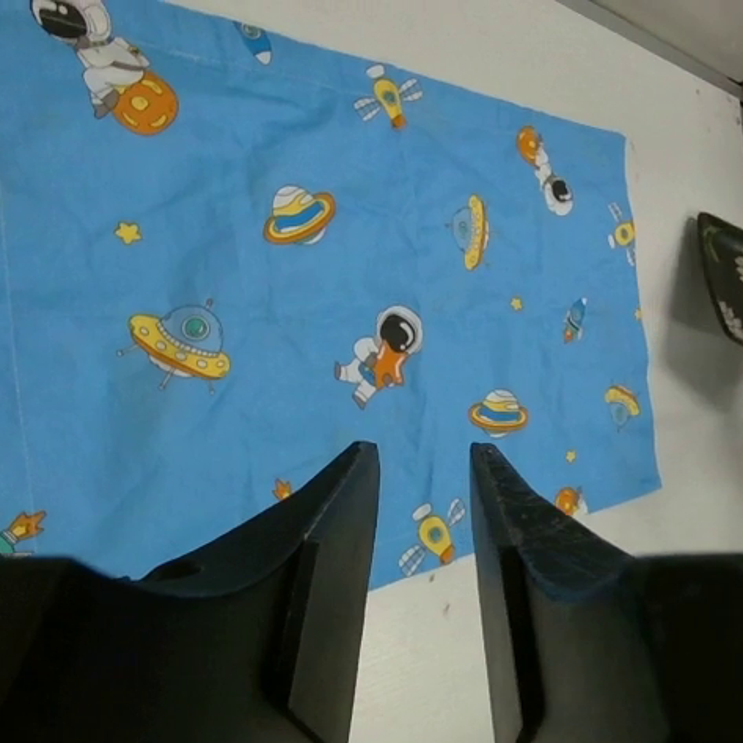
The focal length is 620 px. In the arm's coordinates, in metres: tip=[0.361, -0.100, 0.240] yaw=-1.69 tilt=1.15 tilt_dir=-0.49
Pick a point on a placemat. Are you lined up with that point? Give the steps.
Placemat: pixel (300, 267)
Going straight down, the gripper lands at: (166, 463)
Gap right in the picture ~ 0.072 m
Gap up in the picture ~ 0.120 m
Picture right, in the arm's axes = (cos(yaw), sin(yaw)) = (cos(-1.69), sin(-1.69)) = (-0.119, -0.993)
Picture up, in the arm's axes = (-sin(yaw), cos(yaw)) = (0.993, -0.119)
Move = gap right * picture right + gap up * picture up = 0.072 * (-0.119, -0.993) + 0.120 * (0.993, -0.119) = (0.111, -0.086) m
Goal = tip + move = (0.361, -0.100) + (0.111, -0.086) = (0.472, -0.186) m
Length of the move = sqrt(0.111**2 + (-0.086)**2) = 0.140 m
Lined up (within 0.02 m)? 0.140 >= 0.02, so no
